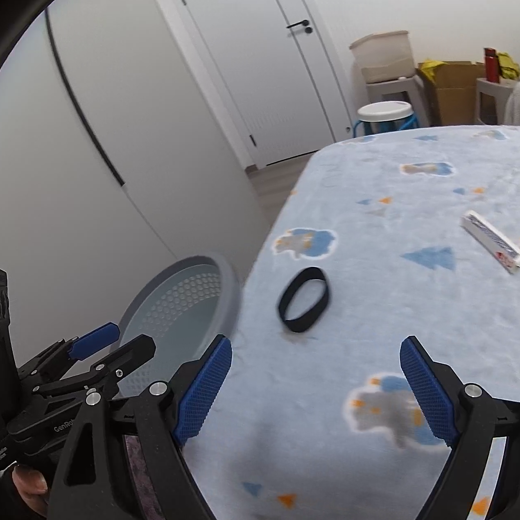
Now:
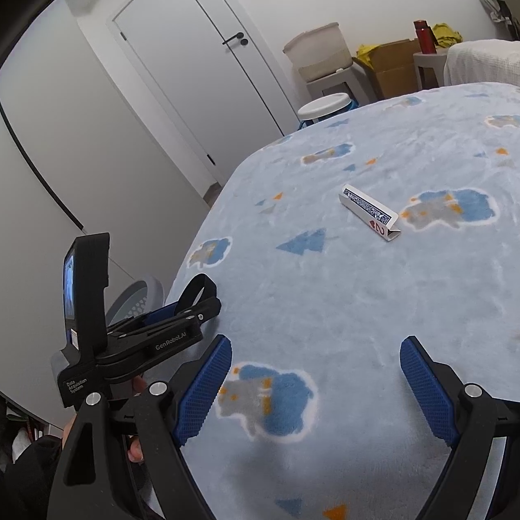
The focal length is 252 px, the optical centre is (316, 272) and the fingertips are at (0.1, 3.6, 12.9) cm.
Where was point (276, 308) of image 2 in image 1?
[416, 320]
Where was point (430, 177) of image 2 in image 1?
out of view
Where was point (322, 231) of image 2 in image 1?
[450, 250]
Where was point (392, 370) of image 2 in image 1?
out of view
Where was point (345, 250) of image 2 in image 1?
[477, 274]
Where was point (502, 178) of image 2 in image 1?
out of view
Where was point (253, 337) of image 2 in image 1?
[392, 347]
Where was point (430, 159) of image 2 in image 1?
out of view
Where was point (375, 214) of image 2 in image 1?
[504, 248]
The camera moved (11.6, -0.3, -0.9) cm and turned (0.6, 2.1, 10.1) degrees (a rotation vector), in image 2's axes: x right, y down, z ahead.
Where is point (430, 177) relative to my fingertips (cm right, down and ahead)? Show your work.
Same point in image 1: out of view, so can't triangulate
Estimated depth ≈ 22.7 cm
Right of the camera ≈ 11.8 cm
Down from the camera ≈ -9.7 cm
From the fingertips = (right, down, depth) − fingertips = (11.8, -9.7, 22.7) − (0.1, 3.6, 12.9) = (11.7, -13.3, 9.8) cm
Is that point where the fingertips would close? no
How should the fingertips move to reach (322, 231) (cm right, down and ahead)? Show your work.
Same point in image 1: (450, 250)
Lens distortion: too large to triangulate
Estimated depth ≈ 24.5 cm
Right of the camera = (x − centre x) × depth ÷ focal length = (322 − 316) × 24.5 ÷ 252 = 0.6 cm
Down from the camera = (y − centre y) × depth ÷ focal length = (231 − 272) × 24.5 ÷ 252 = -4.0 cm
From the fingertips = (right, down, depth) − fingertips = (0.6, -4.0, 24.5) − (0.1, 3.6, 12.9) = (0.5, -7.6, 11.6) cm
Is that point where the fingertips would close? no
